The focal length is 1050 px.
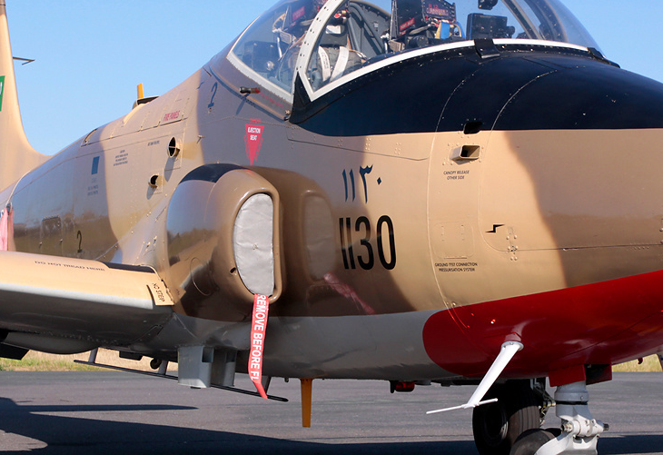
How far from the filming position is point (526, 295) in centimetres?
547

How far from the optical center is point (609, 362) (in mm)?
6026

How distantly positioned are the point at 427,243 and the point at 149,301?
2.64m

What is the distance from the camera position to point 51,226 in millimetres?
10497

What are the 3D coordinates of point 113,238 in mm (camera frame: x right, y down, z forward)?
(-1909, 96, 9197)

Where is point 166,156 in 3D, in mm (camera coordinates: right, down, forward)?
(-1370, -589, 8745)

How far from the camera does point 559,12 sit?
7075 millimetres

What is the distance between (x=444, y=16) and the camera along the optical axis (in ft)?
22.7

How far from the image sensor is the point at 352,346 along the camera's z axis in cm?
672

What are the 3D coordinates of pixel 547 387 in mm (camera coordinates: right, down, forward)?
(2064, 1529, 9928)

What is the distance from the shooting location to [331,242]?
6498 mm

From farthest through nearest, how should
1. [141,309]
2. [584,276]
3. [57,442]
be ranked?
[57,442], [141,309], [584,276]

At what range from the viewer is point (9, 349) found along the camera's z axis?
33.7 ft

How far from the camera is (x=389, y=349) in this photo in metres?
6.48

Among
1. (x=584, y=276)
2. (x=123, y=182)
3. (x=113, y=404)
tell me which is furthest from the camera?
(x=113, y=404)

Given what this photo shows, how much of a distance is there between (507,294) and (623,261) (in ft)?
2.24

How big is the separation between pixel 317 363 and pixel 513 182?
7.72 ft

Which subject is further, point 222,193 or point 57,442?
point 57,442

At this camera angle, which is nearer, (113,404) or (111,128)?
(111,128)

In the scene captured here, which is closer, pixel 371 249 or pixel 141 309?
pixel 371 249

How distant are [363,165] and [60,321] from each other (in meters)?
3.01

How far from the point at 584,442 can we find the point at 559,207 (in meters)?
1.53

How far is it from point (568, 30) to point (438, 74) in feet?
4.06
